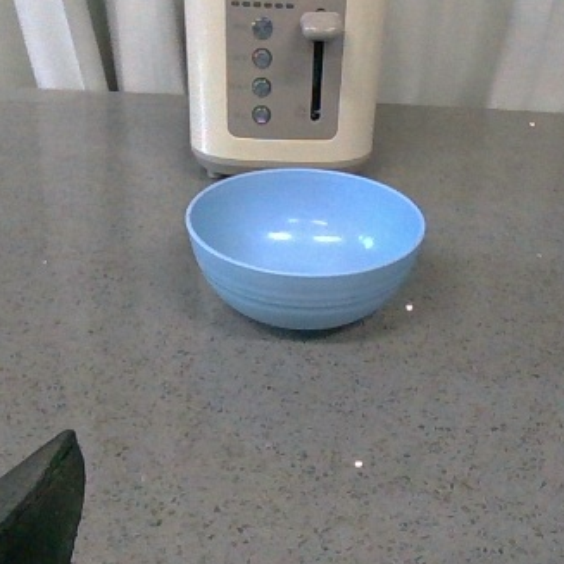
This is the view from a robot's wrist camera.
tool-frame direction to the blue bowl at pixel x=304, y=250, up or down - Down.
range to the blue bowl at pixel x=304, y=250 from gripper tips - 348 mm.
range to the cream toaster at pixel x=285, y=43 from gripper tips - 445 mm.
